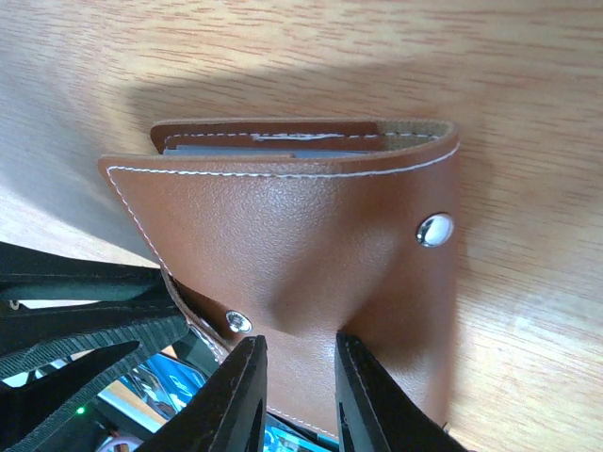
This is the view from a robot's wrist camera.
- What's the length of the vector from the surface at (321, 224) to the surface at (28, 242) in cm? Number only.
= 21
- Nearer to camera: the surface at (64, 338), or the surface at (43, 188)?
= surface at (64, 338)
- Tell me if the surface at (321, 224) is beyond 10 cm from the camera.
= No.
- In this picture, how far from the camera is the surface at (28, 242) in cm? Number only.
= 21
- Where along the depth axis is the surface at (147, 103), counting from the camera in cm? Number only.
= 9
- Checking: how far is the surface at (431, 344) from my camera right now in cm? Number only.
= 8
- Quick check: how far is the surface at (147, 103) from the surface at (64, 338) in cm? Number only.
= 7
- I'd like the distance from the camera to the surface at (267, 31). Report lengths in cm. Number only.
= 7
